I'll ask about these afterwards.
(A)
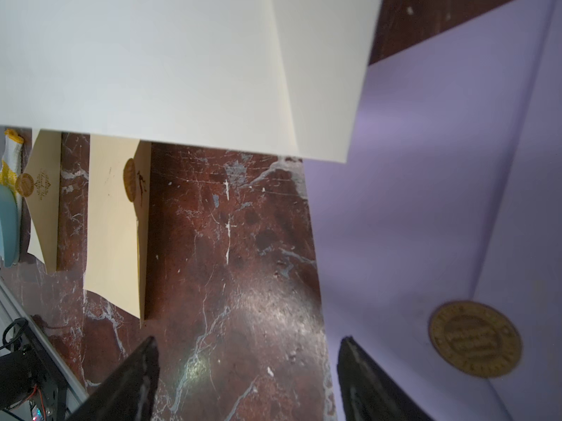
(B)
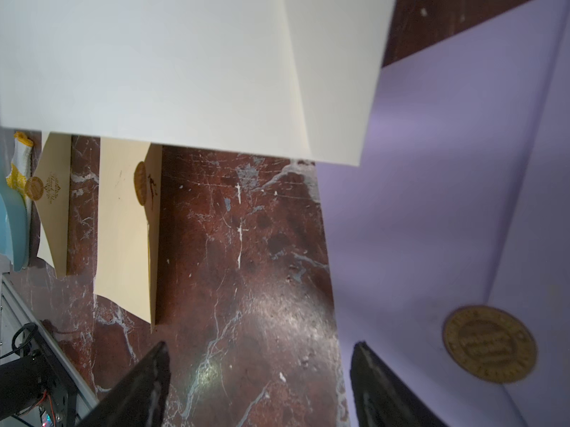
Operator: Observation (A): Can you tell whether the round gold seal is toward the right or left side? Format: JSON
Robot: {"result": "right"}
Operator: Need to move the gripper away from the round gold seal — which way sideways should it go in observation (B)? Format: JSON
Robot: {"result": "left"}
